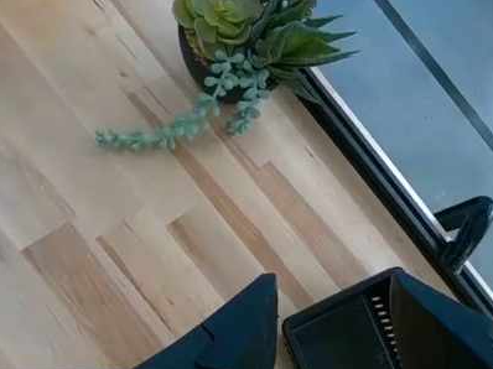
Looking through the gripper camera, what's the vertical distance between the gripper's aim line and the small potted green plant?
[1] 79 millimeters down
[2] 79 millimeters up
2
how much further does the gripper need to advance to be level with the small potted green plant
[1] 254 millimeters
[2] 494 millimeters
1
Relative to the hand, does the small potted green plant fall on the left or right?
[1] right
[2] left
2
